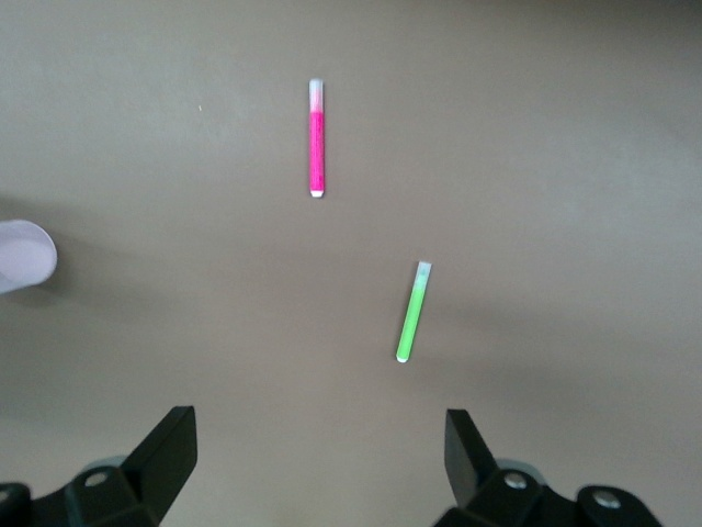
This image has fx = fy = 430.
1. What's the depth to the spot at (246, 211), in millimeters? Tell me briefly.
Roughly 526 mm from the viewpoint.
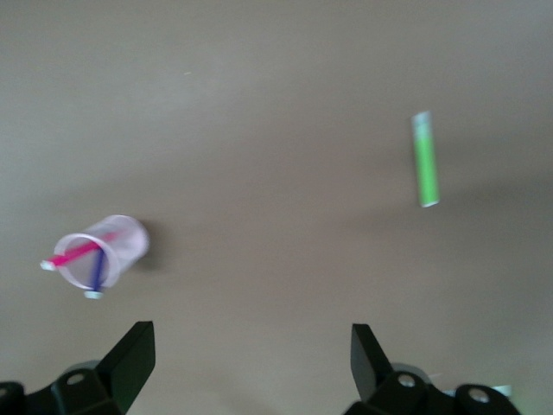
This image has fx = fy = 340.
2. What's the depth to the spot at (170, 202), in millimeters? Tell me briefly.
Roughly 542 mm from the viewpoint.
